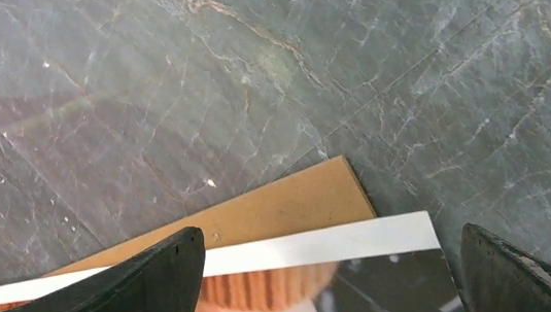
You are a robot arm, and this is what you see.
Comparing the surface at [160, 143] and the surface at [423, 206], the smaller distance from the camera belongs to the surface at [423, 206].
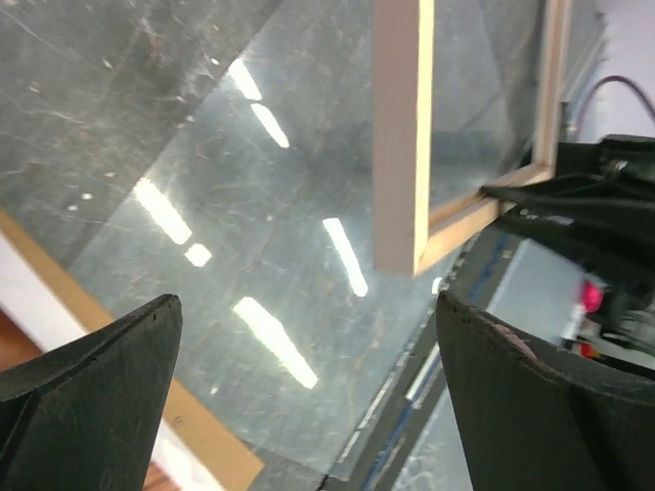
Comparing the surface at [522, 217] and the surface at [654, 133], the smaller distance from the camera belongs to the surface at [522, 217].
